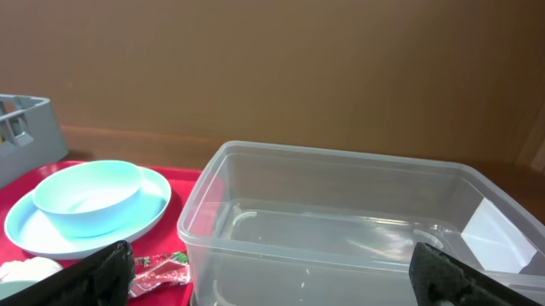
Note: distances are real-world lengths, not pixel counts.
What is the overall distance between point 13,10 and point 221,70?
0.410 m

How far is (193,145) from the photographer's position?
1.953 feet

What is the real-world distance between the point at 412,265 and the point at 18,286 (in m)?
0.307

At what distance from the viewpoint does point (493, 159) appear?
24.60 inches

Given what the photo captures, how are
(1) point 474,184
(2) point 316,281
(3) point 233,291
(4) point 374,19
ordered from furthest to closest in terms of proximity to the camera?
1. (4) point 374,19
2. (1) point 474,184
3. (3) point 233,291
4. (2) point 316,281

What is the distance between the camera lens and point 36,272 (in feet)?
0.821

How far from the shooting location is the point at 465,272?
71 mm

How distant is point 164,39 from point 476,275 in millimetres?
604

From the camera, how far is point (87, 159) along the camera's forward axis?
512 millimetres

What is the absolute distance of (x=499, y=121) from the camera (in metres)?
0.587

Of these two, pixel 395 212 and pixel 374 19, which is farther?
pixel 374 19

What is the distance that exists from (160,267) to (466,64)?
0.612 meters

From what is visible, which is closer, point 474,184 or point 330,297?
point 330,297

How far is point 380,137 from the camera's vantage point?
0.618 meters

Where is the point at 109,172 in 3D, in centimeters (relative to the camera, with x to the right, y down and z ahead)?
(-23.8, 2.9, 41.9)

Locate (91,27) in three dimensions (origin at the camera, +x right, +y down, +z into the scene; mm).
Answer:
(-353, -244, 551)

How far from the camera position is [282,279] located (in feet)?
0.764
